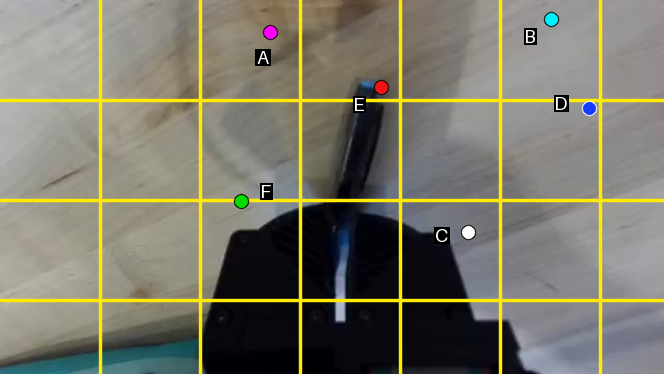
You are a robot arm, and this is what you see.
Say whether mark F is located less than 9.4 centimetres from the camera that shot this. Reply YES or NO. NO.
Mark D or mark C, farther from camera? mark C
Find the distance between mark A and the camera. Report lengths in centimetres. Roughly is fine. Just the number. 18
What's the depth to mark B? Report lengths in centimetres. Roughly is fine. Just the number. 17
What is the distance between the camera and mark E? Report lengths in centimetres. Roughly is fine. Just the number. 18
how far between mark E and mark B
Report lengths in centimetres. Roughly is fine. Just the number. 8
